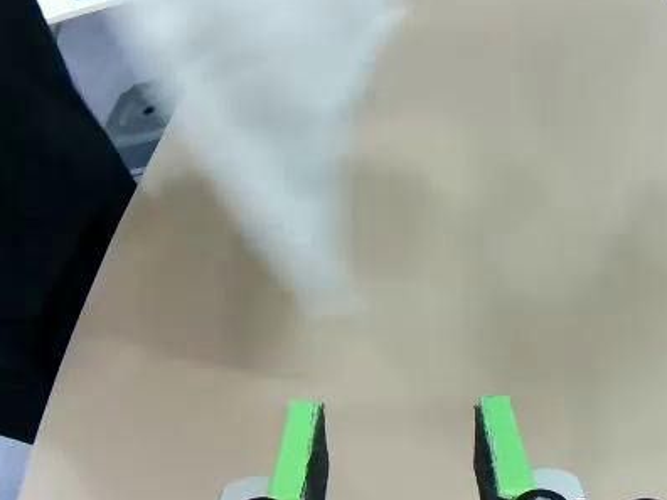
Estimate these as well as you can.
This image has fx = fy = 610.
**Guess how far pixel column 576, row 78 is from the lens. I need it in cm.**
From where the picture was taken, pixel column 576, row 78 is about 58.8 cm away.

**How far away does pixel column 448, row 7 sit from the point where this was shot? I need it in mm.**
The camera is separated from pixel column 448, row 7 by 714 mm.

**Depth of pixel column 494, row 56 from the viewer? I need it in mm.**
Pixel column 494, row 56 is at a depth of 637 mm.

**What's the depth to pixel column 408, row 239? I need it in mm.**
Pixel column 408, row 239 appears at a camera distance of 510 mm.

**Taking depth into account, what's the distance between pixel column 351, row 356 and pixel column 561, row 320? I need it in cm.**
Measured in 3D, the distance from pixel column 351, row 356 to pixel column 561, row 320 is 16.1 cm.

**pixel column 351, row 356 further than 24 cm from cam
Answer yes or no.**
Yes.

